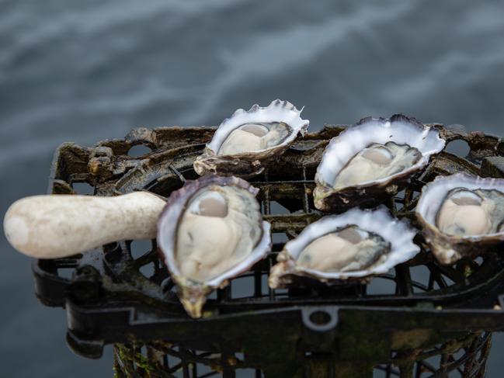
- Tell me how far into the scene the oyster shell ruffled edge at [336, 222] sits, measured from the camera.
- 31.8 inches or so.
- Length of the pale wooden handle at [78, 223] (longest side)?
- Approximately 3.7 inches.
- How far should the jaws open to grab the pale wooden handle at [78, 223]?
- Just about 1.3 inches.
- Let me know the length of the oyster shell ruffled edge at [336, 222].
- I'd put the oyster shell ruffled edge at [336, 222] at 3.6 inches.
